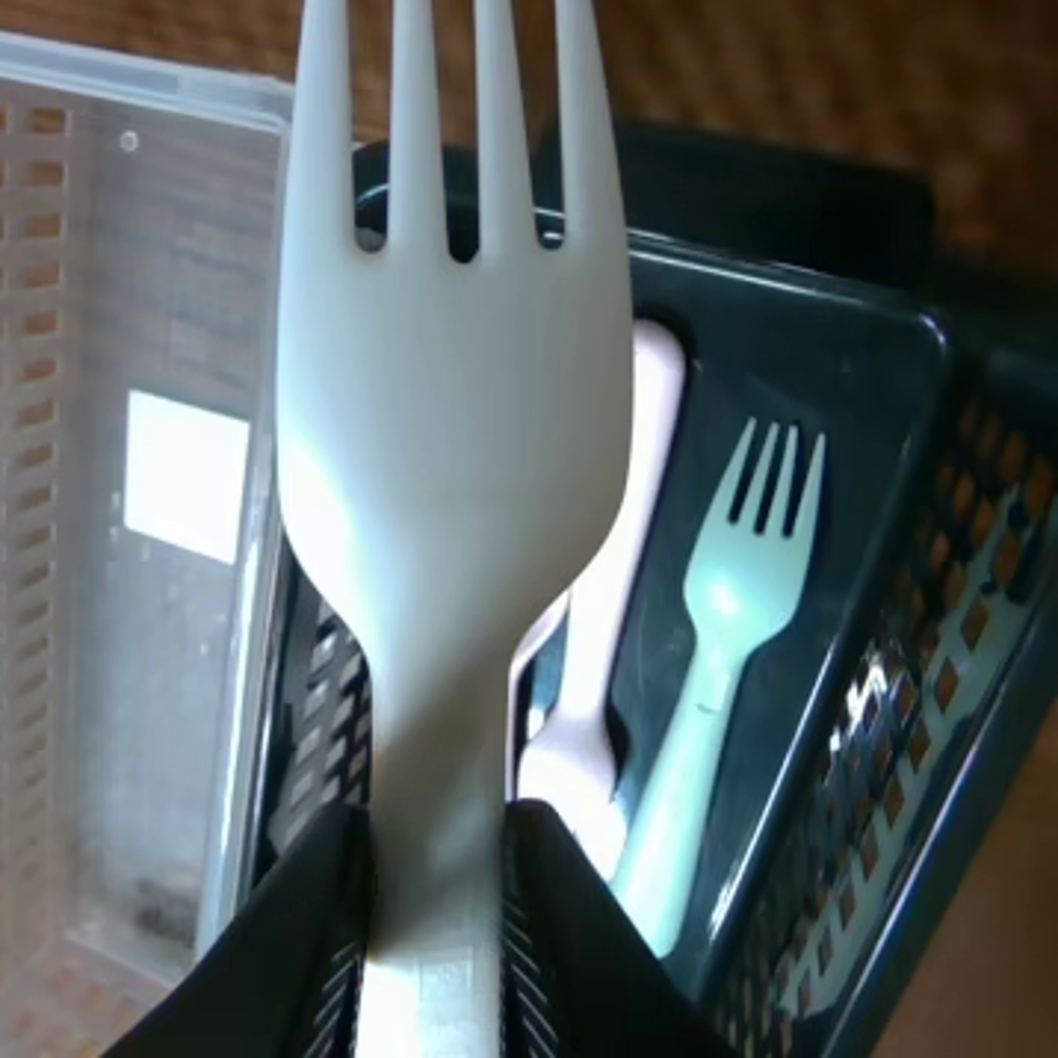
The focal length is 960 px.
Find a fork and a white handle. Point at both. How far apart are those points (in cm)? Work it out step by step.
Fork: at (453, 376), depth: about 9.3 cm
White handle: at (657, 870), depth: about 25.4 cm
Gap across the image: about 12.2 cm
Depth gap = 25.4 - 9.3 = 16.1 cm
Straight-line distance = sqrt(gap across the image^2 + depth gap^2) = sqrt(12.2^2 + 16.1^2) = 20.2 cm
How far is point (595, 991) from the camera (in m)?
0.062
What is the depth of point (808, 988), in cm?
19.0
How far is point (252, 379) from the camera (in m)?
0.265
